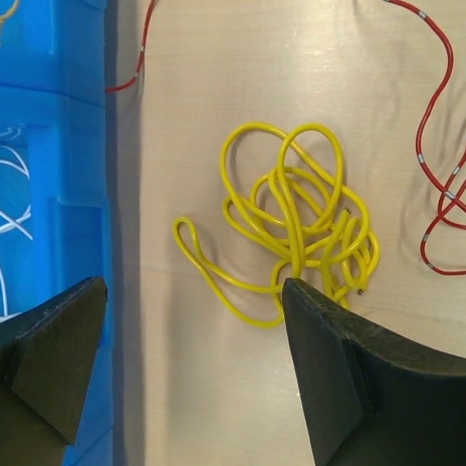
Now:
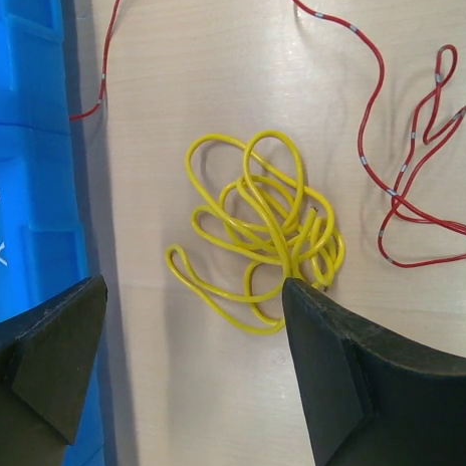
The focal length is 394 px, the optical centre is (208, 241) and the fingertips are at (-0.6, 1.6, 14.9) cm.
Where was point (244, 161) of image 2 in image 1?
[280, 153]
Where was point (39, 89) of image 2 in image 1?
[77, 56]
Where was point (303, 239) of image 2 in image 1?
[335, 240]
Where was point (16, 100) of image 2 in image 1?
[54, 66]
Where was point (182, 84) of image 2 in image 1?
[224, 64]
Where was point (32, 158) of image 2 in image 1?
[66, 128]
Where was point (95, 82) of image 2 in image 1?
[133, 54]
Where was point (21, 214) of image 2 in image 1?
[50, 185]
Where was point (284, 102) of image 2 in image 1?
[331, 91]
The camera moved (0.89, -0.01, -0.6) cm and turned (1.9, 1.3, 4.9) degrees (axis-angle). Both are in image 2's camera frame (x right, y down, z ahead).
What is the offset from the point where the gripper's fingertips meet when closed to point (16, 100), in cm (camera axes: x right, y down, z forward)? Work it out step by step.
Same point in image 1: (54, 66)
Lens distortion: small
Without the rotation = (54, 66) rotated by (-1.9, -1.3, -4.9) degrees = (32, 94)
Shift in x = 32 - 16 = 16 px
Pixels from centre = 32 - 208 = -176 px
Depth = (focal length * move right - pixels from centre * move ahead) / shift = (394 * 0.89 - (-176) * (-0.6)) / 16 = (350.66 - 105.6) / 16 = 245.06 / 16 = 15.3 cm
Right of the camera = (x - centre x) * depth / focal length = (16 - 208) * 15.3 / 394 = -7.5 cm
Down from the camera = (y - centre y) * depth / focal length = (100 - 241) * 15.3 / 394 = -5.5 cm
Offset = (right, down, depth) - fingertips = (-7.5, -5.5, 15.3) - (-0.6, 1.6, 14.9) = (-6.9, -7.1, 0.4) cm
Between the fingers? no
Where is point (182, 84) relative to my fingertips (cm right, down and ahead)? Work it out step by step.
Same point in image 1: (224, 64)
Lens distortion: small
Without the rotation = (224, 64) rotated by (-1.9, -1.3, -4.9) degrees = (200, 79)
Shift in x = 200 - 182 = 18 px
Pixels from centre = 200 - 208 = -8 px
Depth = (focal length * move right - pixels from centre * move ahead) / shift = (394 * 0.89 - (-8) * (-0.6)) / 18 = (350.66 - 4.8) / 18 = 345.86 / 18 = 19.2 cm
Right of the camera = (x - centre x) * depth / focal length = (182 - 208) * 19.2 / 394 = -1.3 cm
Down from the camera = (y - centre y) * depth / focal length = (84 - 241) * 19.2 / 394 = -7.7 cm
Offset = (right, down, depth) - fingertips = (-1.3, -7.7, 19.2) - (-0.6, 1.6, 14.9) = (-0.7, -9.3, 4.3) cm
Between the fingers? no
